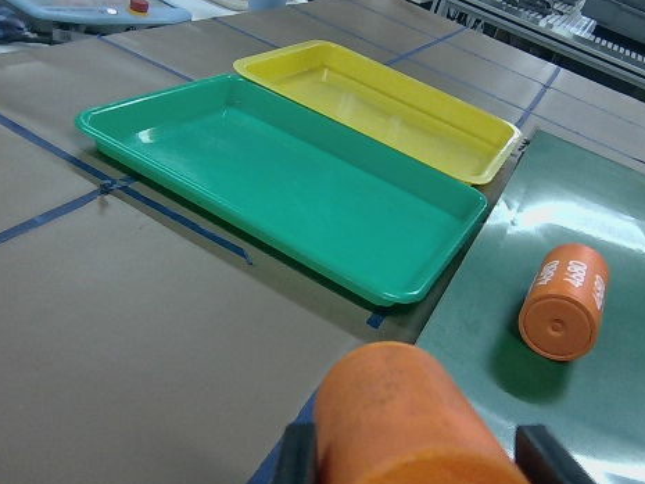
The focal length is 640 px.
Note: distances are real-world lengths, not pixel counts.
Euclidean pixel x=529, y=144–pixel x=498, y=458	60 cm.
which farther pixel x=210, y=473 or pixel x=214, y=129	Pixel x=214, y=129.
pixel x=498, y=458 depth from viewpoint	13 cm.
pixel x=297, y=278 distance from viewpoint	49 cm.
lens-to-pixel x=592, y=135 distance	105 cm.
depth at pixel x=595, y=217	56 cm.
